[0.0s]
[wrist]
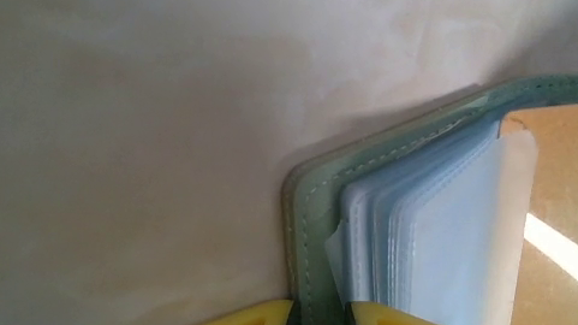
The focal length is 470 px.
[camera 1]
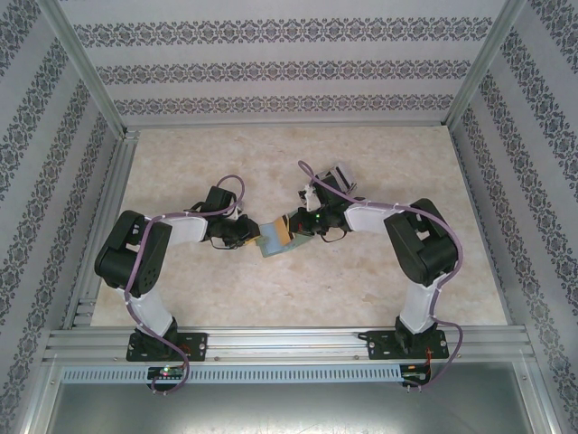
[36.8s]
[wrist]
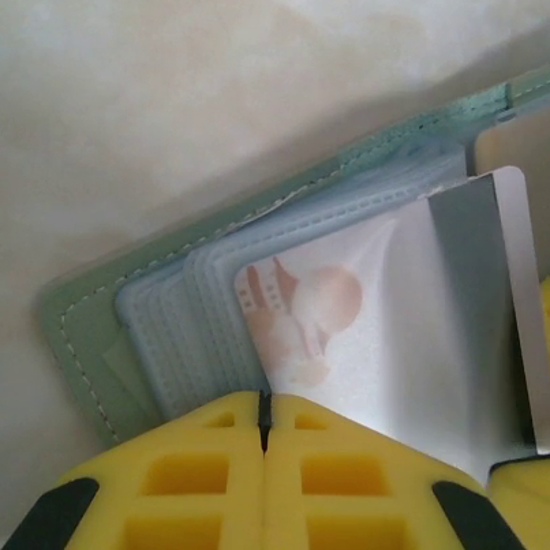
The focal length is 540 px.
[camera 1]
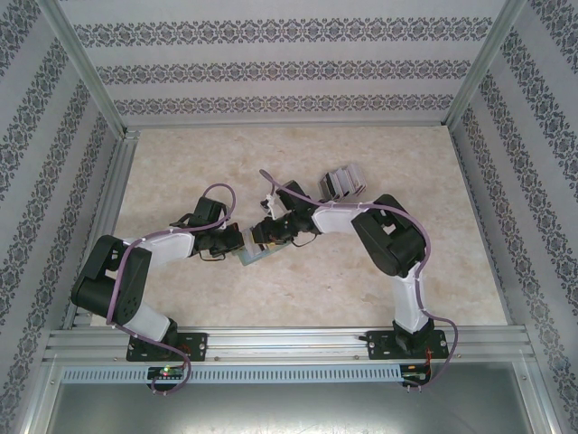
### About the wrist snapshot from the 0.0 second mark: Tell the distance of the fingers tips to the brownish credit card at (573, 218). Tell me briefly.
approx 7 cm

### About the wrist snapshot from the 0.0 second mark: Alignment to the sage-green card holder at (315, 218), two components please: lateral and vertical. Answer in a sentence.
It needs 0 cm to the left and 2 cm up.

